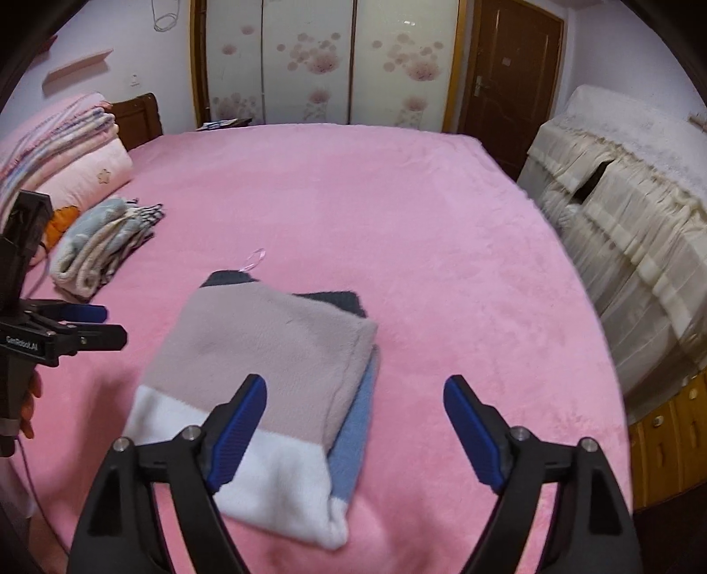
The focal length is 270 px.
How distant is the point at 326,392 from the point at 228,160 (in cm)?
89.1

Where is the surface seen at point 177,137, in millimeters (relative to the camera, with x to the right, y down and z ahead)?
(-1114, -1055, 1181)

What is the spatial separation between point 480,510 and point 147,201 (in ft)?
3.186

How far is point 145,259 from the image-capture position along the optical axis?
0.396 metres

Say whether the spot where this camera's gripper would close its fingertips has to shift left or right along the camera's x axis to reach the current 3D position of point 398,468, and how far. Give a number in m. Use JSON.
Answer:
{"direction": "right", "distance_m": 0.038}

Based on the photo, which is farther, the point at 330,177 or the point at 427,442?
the point at 330,177

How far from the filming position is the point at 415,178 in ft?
2.057

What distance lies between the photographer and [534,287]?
35.7 cm

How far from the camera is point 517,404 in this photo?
9.45 inches

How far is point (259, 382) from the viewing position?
0.337ft

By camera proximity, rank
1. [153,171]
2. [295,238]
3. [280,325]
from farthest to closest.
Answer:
[153,171] → [295,238] → [280,325]

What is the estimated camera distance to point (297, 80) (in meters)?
1.445

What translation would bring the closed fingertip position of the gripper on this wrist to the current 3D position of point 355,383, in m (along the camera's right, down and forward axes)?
(-0.001, 0.033, 0.105)

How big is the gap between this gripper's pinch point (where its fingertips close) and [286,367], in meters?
0.128

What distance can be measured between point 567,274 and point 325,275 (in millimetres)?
429

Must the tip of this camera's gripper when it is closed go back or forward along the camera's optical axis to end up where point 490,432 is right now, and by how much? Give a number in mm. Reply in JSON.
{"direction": "back", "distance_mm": 60}

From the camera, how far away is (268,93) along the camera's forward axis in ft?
5.048

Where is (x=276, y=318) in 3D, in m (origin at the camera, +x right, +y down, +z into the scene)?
(-0.081, 0.014, 0.272)

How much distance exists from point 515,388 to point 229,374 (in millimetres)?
297

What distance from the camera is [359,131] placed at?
1.023 m

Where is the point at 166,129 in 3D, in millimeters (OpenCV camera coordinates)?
(-1451, -1355, 1375)

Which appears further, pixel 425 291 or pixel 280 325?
pixel 425 291

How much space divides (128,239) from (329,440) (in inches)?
21.38

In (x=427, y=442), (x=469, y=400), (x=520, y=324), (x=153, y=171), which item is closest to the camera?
(x=469, y=400)

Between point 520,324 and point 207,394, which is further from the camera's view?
point 520,324

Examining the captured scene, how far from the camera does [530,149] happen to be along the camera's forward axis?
4.113ft

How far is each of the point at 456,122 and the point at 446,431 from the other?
2606mm
